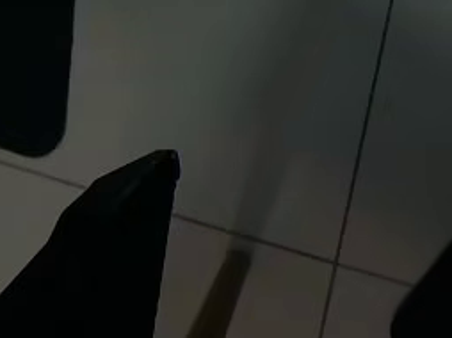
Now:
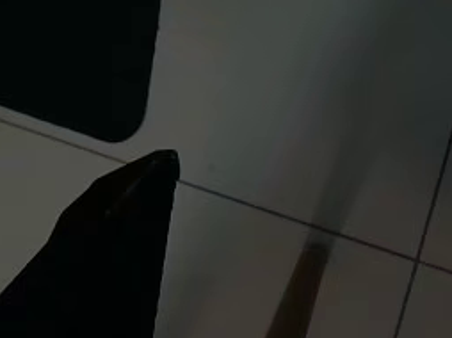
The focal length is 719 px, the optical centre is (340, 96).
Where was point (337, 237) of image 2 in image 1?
[257, 243]
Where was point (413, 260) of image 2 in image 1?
[332, 263]
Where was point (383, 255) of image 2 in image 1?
[304, 259]
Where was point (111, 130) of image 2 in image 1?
[33, 145]
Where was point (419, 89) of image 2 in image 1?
[327, 96]
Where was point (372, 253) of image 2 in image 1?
[293, 257]
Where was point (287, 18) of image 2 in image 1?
[197, 30]
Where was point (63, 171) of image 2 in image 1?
out of view
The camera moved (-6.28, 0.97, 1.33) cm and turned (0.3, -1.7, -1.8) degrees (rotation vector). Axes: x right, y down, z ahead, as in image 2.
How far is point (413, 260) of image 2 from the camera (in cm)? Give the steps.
Same point in image 1: (332, 263)
Lens distortion: small
Corrected for the turn = (332, 263) rotated by (-0.3, 1.7, 1.8) degrees = (348, 267)
Parallax in x = 348 - 413 = -65 px
Pixels from centre = 348 - 340 = 8 px
Depth = (focal length · move right - pixels from centre · move ahead) / parallax = (719 · (-6.28) - 8 · 1.33) / (-65) = (-4515.32 - 10.64) / (-65) = -4525.96 / (-65) = 69.6 cm
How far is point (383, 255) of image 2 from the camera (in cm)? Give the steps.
Same point in image 1: (304, 259)
Lens distortion: small
Corrected for the turn = (304, 259) rotated by (-0.3, 1.7, 1.8) degrees = (320, 262)
Parallax in x = 320 - 383 = -63 px
Pixels from centre = 320 - 340 = -20 px
Depth = (focal length · move right - pixels from centre · move ahead) / parallax = (719 · (-6.28) - (-20) · 1.33) / (-63) = (-4515.32 - (-26.6)) / (-63) = -4488.72 / (-63) = 71.2 cm
